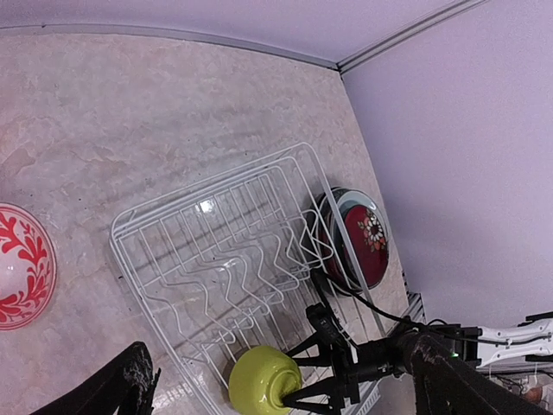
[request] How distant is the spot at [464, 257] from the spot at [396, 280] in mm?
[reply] About 210 millimetres
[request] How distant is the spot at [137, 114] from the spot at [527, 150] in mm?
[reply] About 825 millimetres
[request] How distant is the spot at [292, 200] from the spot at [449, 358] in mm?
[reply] About 487 millimetres
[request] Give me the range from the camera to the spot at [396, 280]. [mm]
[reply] About 763 millimetres
